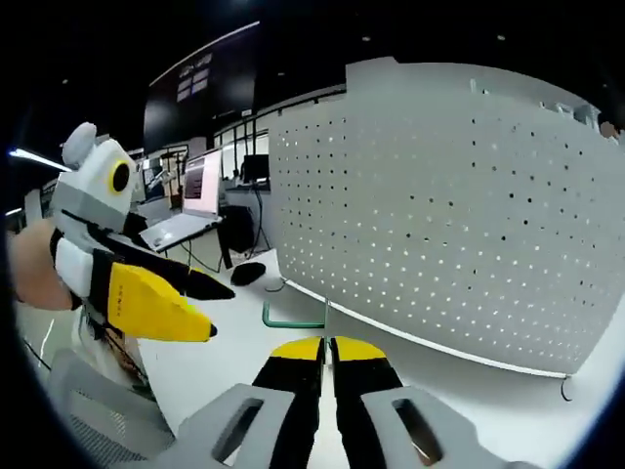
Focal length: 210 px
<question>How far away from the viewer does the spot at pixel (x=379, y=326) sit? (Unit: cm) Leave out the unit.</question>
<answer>33.9</answer>
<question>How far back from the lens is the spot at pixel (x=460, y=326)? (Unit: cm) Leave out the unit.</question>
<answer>24.0</answer>
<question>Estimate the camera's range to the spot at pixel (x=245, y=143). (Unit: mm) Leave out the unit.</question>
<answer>4308</answer>
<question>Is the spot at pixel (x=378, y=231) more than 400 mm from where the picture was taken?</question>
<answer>No.</answer>
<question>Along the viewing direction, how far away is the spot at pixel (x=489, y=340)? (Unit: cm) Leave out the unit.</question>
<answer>20.9</answer>
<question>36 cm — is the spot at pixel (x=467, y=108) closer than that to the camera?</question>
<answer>Yes.</answer>
